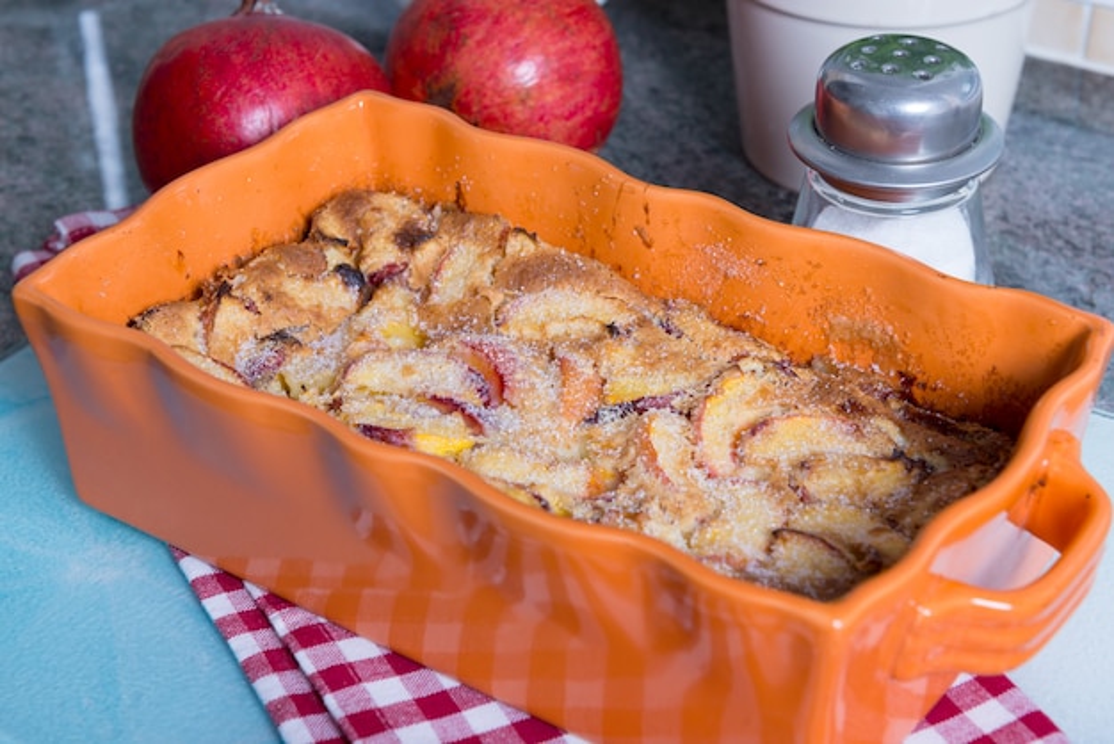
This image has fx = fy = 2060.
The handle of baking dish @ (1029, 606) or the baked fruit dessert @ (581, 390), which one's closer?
the handle of baking dish
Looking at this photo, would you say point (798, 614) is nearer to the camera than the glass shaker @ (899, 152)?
yep
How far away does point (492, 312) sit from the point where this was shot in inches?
22.5 inches
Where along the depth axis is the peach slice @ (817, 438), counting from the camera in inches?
20.4 inches
